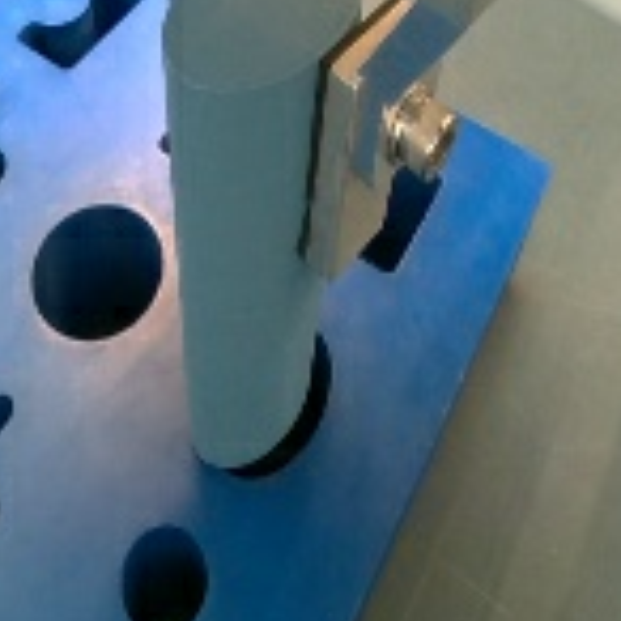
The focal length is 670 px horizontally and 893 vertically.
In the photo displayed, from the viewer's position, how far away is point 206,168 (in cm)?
11.9

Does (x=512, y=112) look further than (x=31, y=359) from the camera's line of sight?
Yes

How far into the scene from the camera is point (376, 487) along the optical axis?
7.40 inches

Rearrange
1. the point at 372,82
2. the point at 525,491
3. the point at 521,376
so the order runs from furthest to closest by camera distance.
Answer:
1. the point at 521,376
2. the point at 525,491
3. the point at 372,82

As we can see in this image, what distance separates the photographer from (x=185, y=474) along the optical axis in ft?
0.60

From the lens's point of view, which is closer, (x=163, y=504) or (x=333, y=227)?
(x=333, y=227)

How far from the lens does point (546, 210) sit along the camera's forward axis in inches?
12.26

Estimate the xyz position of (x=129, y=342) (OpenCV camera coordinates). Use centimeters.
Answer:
(-5.6, 0.7, 20.2)

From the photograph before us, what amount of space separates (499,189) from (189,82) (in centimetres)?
16.1

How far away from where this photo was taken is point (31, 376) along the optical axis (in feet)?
0.63

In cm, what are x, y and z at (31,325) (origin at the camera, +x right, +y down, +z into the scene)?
(-8.7, 0.4, 20.1)

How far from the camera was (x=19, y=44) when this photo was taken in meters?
0.26

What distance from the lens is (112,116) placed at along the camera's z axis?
0.807 ft

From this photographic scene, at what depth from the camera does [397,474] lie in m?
0.19

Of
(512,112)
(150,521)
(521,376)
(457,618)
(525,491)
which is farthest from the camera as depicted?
(512,112)

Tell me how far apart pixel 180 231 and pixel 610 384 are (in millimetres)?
199

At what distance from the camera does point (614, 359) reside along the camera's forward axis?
277mm

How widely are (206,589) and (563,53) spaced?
0.30 meters

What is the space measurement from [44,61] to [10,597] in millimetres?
164

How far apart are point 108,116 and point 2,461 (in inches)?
4.33

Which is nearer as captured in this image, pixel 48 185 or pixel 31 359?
pixel 31 359

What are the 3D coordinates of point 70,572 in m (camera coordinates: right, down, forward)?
(-0.063, 0.051, 0.168)

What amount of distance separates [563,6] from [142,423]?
31.2 cm
